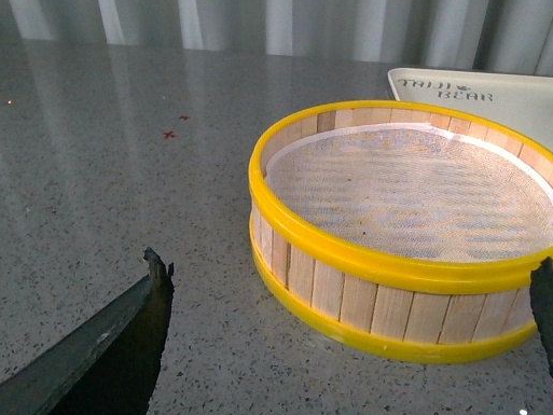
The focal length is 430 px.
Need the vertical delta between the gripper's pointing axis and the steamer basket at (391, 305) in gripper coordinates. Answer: About 8.7 centimetres down.
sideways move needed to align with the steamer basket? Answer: Roughly 3.3 centimetres right for the steamer basket.
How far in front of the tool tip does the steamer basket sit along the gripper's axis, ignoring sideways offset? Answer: 8.1 centimetres from the fingertips.
